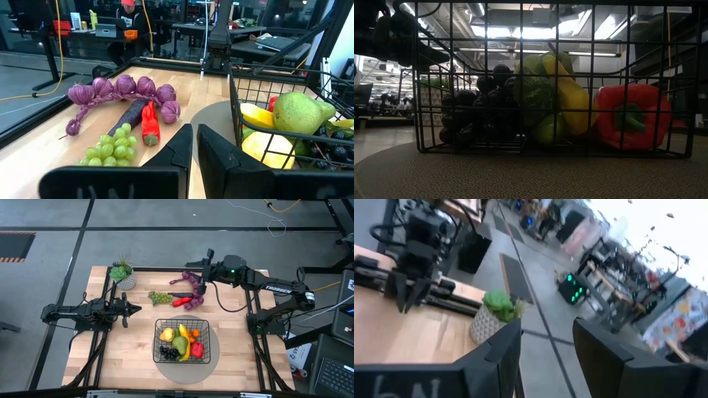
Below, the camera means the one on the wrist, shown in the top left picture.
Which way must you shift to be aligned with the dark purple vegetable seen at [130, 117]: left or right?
Left
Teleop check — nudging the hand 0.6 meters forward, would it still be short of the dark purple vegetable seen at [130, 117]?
No
